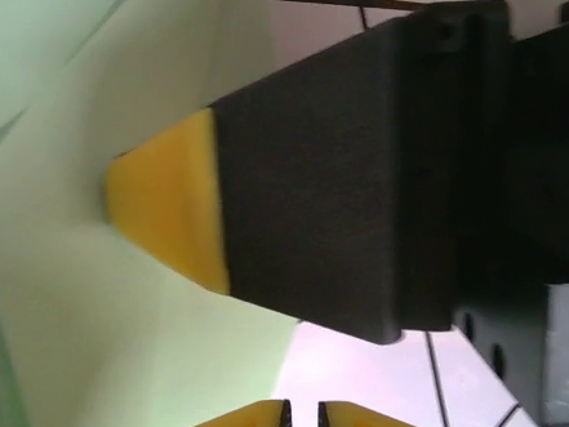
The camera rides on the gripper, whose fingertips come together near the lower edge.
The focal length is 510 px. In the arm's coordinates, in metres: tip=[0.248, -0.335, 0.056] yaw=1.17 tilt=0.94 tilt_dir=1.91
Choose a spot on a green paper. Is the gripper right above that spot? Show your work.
Green paper: pixel (0, 1)
Going straight down, the gripper lands at: (167, 388)
Offset right in the image: about -0.044 m
Offset up in the image: about 0.085 m
Image right, in the arm's axes = (cos(yaw), sin(yaw)) = (cos(1.17), sin(1.17)) = (0.390, 0.921)
Image up, in the arm's axes = (-sin(yaw), cos(yaw)) = (-0.921, 0.390)
Move = offset right * image right + offset up * image up = -0.044 * (0.390, 0.921) + 0.085 * (-0.921, 0.390) = (-0.095, -0.007) m
New position = tip + move = (0.248, -0.335) + (-0.095, -0.007) = (0.153, -0.342) m
Length of the move = sqrt((-0.095)^2 + (-0.007)^2) = 0.095 m
Lined up (within 0.02 m)? 0.095 >= 0.02, so no
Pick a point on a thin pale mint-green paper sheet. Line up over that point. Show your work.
Thin pale mint-green paper sheet: pixel (129, 356)
Going straight down, the gripper lands at: (167, 388)
Offset right in the image: about -0.011 m
Offset up in the image: about 0.008 m
Image right, in the arm's axes = (cos(yaw), sin(yaw)) = (cos(1.17), sin(1.17)) = (0.390, 0.921)
Image up, in the arm's axes = (-sin(yaw), cos(yaw)) = (-0.921, 0.390)
Move = offset right * image right + offset up * image up = -0.011 * (0.390, 0.921) + 0.008 * (-0.921, 0.390) = (-0.012, -0.007) m
New position = tip + move = (0.248, -0.335) + (-0.012, -0.007) = (0.236, -0.342) m
Length of the move = sqrt((-0.012)^2 + (-0.007)^2) = 0.014 m
Lined up before the move (within 0.02 m)? 0.014 < 0.02, so yes
